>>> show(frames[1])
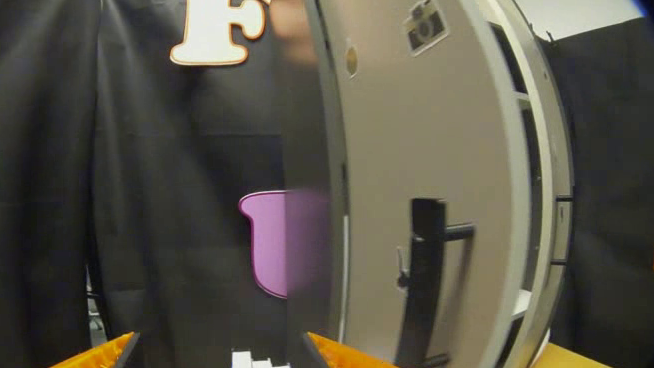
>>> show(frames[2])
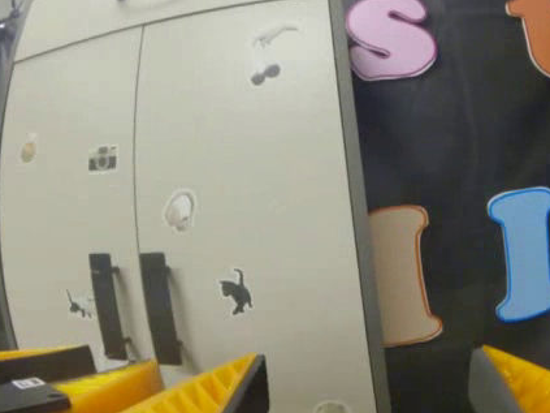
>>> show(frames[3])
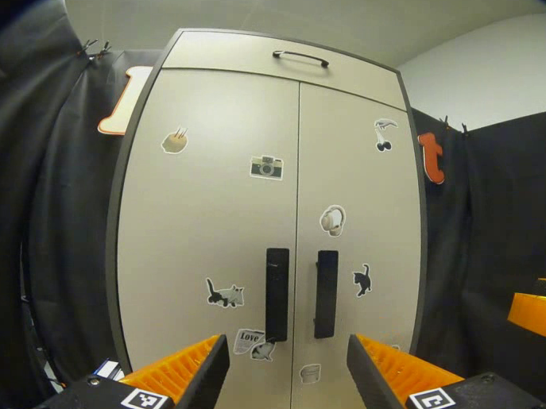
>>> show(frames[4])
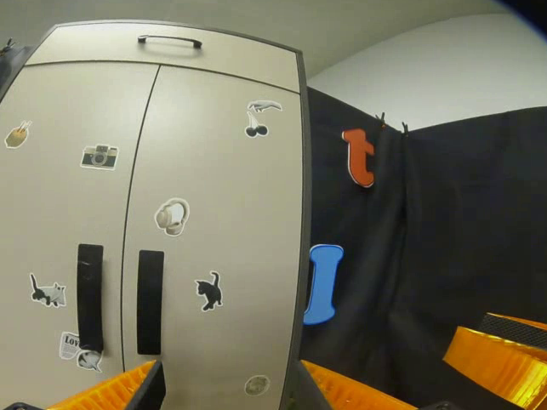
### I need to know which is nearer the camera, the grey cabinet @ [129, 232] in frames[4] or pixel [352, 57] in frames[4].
grey cabinet @ [129, 232] in frames[4]

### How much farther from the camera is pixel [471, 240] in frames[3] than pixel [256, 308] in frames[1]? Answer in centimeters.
30.0

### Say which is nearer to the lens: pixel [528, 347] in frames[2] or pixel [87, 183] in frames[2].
pixel [87, 183] in frames[2]

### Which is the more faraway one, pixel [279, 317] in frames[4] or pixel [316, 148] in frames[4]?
pixel [316, 148] in frames[4]

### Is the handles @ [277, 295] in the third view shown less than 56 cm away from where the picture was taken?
Yep

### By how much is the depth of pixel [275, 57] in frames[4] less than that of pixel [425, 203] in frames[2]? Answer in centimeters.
28.8

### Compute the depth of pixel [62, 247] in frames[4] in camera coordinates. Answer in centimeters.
26.4

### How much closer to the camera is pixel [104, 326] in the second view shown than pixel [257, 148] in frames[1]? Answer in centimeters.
21.1

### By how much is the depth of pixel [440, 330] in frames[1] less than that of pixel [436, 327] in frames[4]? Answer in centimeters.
62.7

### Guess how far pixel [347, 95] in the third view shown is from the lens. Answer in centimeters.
45.1

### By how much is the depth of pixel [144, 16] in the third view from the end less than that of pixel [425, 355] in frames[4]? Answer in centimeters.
26.6

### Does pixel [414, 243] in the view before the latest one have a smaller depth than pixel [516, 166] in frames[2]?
Yep

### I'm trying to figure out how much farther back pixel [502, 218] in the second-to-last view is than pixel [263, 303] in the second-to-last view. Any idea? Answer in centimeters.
49.1

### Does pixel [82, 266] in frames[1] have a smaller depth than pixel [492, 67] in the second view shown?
Yep

